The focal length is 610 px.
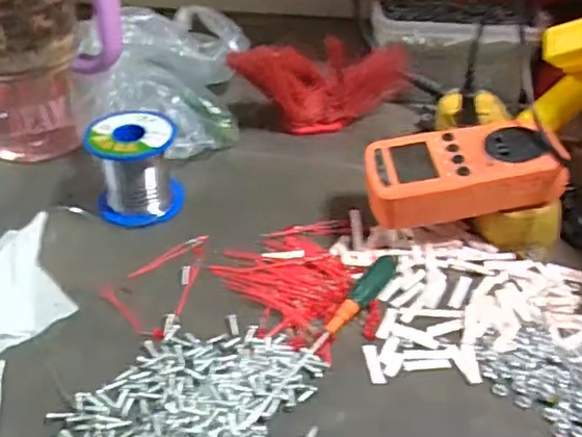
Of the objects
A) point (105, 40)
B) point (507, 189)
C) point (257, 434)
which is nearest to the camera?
point (257, 434)

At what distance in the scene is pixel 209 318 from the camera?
0.38 metres

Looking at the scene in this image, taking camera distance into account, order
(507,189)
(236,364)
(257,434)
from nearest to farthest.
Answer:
(257,434) → (236,364) → (507,189)

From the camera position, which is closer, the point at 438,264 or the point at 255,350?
the point at 255,350

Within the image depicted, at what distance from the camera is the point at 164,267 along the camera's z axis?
41.9cm

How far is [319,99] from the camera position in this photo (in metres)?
0.56

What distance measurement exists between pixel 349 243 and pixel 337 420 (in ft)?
0.48

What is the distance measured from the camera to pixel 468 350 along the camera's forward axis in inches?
14.38

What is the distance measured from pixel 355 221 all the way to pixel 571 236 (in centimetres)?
15.4

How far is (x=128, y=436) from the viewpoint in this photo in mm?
317

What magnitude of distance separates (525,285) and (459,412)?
0.363ft

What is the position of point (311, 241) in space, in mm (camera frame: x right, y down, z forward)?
(15, 17, 437)

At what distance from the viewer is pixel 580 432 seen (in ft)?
1.07

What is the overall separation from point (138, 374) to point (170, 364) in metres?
0.02

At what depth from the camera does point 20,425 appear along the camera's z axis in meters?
0.32

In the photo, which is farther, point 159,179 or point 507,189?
point 159,179

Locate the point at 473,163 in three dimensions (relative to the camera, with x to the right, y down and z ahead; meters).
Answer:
(0.122, -0.036, 0.406)

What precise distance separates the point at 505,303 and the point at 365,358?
10.2cm

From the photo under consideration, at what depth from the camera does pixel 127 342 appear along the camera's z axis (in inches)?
14.39

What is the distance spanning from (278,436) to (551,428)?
5.82 inches

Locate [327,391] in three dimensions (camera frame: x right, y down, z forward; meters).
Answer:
(0.021, 0.097, 0.342)

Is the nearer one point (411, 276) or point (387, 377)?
point (387, 377)

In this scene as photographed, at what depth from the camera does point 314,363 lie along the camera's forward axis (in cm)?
35.4
